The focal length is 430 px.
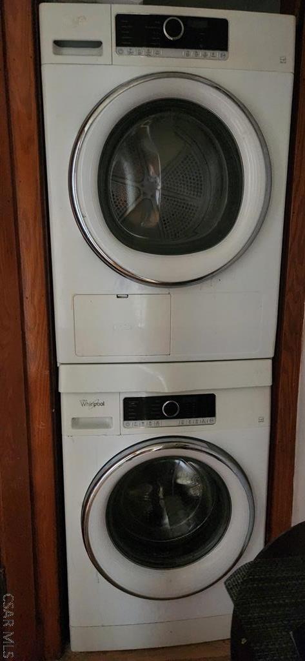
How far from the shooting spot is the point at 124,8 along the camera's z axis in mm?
968

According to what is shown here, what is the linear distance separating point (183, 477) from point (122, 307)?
1.79 feet

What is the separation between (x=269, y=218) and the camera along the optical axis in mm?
1088

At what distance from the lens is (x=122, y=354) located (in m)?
1.11

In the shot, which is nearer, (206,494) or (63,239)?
(63,239)

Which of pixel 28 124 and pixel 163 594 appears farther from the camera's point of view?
pixel 163 594

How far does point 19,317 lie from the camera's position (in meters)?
1.07

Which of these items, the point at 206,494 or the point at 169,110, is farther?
the point at 206,494

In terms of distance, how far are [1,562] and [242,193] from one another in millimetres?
1157

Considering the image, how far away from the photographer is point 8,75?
0.98m

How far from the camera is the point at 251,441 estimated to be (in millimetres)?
1183

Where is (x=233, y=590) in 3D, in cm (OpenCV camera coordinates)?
(11, 36, 60)

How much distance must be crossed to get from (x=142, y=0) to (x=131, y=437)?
1.17 meters

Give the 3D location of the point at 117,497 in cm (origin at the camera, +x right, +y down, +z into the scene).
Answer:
(-10, 47, 120)

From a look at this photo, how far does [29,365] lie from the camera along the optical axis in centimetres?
111

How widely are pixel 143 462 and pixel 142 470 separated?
9 cm

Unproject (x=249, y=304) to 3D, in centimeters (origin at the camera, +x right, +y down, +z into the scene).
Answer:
(25, -7, 112)

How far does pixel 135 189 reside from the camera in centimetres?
109

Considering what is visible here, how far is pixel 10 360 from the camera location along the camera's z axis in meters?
1.08

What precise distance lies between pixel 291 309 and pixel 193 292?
11.1 inches

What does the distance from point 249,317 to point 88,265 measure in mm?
438
